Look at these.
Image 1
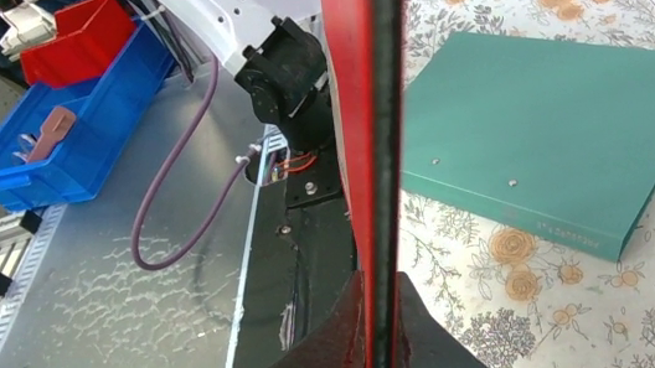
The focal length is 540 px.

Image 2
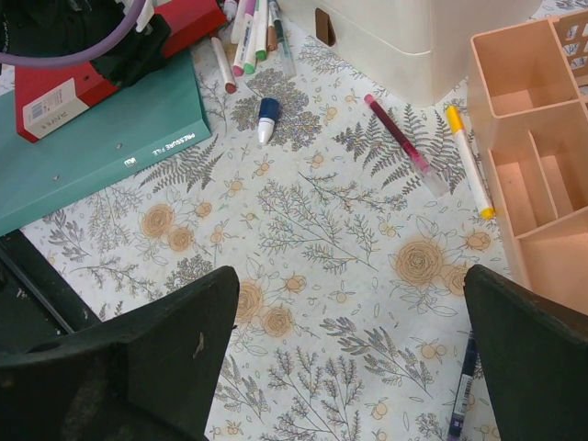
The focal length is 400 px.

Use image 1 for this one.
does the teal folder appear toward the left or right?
Right

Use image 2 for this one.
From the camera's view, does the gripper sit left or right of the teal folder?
Right

